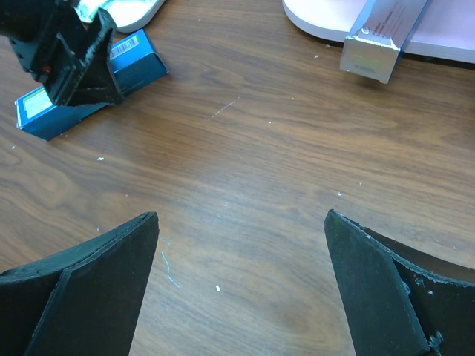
Would the silver carton at pixel (381, 30) be in the half of this photo touching the neighbouring image if the neighbour went on the right?
1) yes
2) no
Answer:
1
Between the silver carton at pixel (381, 30) and the image centre, which has the smaller pixel x-coordinate, the object or the centre?
1) the centre
2) the object
Answer:
1
